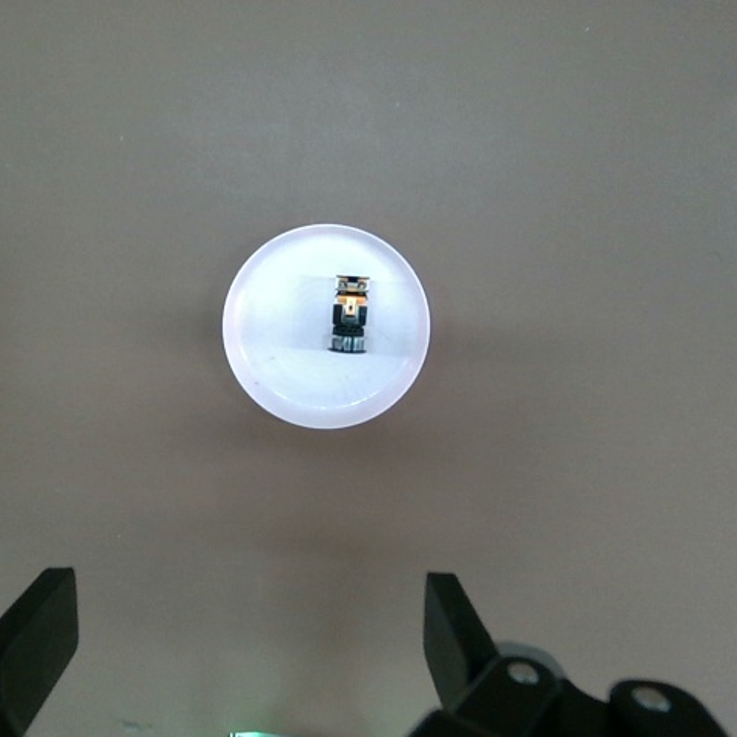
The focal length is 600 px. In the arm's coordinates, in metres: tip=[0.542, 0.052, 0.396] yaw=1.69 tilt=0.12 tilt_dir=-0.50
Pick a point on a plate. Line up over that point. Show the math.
Plate: pixel (310, 384)
Going straight down, the gripper lands at: (310, 344)
Offset right in the picture ~ 0.000 m
Offset up in the picture ~ -0.039 m
Picture right, in the arm's axes = (cos(yaw), sin(yaw)) = (cos(1.69), sin(1.69)) = (-0.119, 0.993)
Picture up, in the arm's axes = (-sin(yaw), cos(yaw)) = (-0.993, -0.119)
Move = offset right * picture right + offset up * picture up = 0.000 * (-0.119, 0.993) + (-0.039) * (-0.993, -0.119) = (0.039, 0.005) m
Goal = tip + move = (0.542, 0.052) + (0.039, 0.005) = (0.581, 0.057) m
Distance to move = sqrt(0.039**2 + 0.005**2) = 0.039 m
Already lined up (within 0.02 m)? 0.039 >= 0.02, so no
